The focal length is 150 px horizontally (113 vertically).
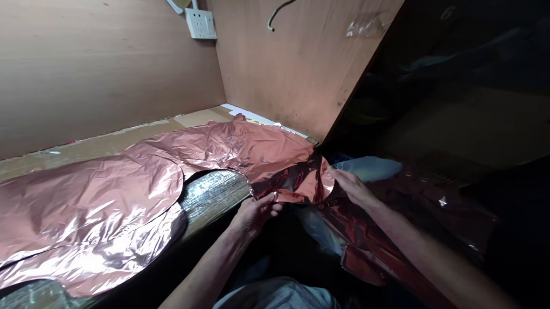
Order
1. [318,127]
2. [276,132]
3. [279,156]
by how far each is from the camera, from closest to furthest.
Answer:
[279,156]
[318,127]
[276,132]

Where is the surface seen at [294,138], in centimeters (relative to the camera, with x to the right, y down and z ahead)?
(7.5, -8.4, 55.5)

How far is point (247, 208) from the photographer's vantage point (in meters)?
0.29

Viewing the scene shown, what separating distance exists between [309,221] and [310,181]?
128 mm

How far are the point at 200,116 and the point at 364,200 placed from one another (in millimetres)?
707

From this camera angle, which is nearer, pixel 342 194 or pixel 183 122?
pixel 342 194

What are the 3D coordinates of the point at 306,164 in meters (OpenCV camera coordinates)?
(0.091, 0.037, 0.433)

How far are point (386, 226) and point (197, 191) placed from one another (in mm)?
425

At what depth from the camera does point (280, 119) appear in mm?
619

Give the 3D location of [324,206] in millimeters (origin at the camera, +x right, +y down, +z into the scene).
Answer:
(132, 184, 405)

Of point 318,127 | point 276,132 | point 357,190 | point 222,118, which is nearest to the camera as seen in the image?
point 357,190

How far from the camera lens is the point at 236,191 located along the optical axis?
0.38 metres

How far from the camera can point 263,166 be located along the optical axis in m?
0.41

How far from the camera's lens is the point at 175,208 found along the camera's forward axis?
321mm

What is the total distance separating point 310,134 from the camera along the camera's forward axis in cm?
56.2

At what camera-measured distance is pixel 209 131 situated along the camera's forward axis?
21.59 inches

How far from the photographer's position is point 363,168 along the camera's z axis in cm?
46.7

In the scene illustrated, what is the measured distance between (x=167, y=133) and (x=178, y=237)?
440 millimetres

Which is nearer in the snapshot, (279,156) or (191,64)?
(279,156)

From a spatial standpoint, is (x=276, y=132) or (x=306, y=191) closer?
(x=306, y=191)

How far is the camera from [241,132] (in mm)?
557

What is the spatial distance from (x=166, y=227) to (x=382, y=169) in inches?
23.39

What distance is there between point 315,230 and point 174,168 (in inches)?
16.26
